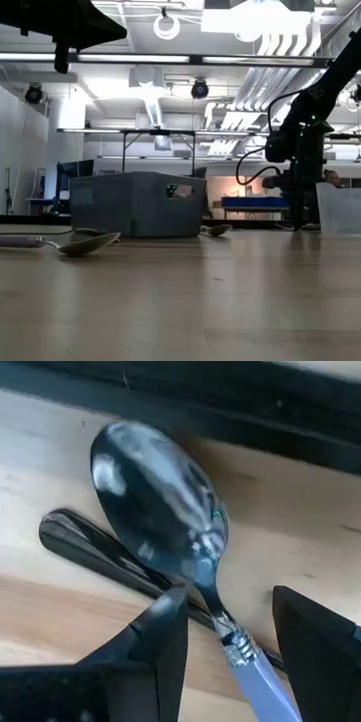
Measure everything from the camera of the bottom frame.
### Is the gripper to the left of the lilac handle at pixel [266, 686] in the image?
Yes.

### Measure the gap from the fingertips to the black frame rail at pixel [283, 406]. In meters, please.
It's 0.060 meters.

